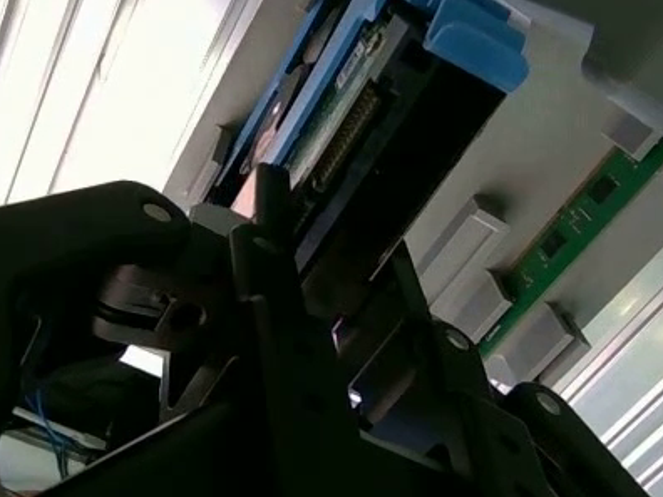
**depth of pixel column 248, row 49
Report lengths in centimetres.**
26.2 cm

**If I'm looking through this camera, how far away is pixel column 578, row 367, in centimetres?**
35.2 cm

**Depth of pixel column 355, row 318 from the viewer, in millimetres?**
144 mm

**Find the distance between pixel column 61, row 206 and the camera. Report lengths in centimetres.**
9.9 cm

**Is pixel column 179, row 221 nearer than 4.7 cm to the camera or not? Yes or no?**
no

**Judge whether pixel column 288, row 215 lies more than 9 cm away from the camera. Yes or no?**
yes

